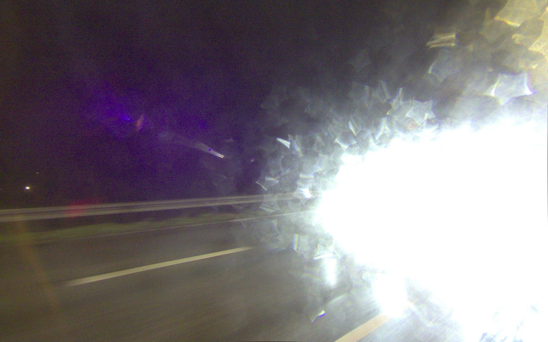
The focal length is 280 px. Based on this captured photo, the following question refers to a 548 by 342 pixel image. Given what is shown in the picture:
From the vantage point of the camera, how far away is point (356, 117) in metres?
24.8

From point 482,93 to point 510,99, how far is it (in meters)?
3.53

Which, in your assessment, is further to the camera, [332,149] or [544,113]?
[544,113]

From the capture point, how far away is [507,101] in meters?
41.8

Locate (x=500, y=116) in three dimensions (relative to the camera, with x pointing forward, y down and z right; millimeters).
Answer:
(38888, -6832, 31570)

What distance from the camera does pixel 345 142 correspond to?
2320 centimetres

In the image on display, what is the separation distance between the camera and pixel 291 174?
19.4 meters

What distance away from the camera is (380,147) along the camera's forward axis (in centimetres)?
2423

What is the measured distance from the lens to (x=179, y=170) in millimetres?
15459

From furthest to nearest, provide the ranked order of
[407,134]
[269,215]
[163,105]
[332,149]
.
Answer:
[163,105], [407,134], [332,149], [269,215]

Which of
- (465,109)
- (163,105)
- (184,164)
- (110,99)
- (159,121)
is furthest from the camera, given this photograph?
(465,109)

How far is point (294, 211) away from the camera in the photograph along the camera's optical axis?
11.6 meters

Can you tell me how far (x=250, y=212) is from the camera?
36.0 ft

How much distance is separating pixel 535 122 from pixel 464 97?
31.1 m

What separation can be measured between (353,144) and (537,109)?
65.5 metres

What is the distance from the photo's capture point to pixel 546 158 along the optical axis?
53517mm

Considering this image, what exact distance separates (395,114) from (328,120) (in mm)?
8320

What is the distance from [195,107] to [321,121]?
12903 millimetres

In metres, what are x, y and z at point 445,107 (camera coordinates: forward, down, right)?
(43.48, -8.85, 26.80)

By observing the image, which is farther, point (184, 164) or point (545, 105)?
point (545, 105)

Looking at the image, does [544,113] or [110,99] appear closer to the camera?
[110,99]

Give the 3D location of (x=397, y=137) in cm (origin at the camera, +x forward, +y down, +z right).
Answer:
(2631, -270, 1179)

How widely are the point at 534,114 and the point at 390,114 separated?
195 ft
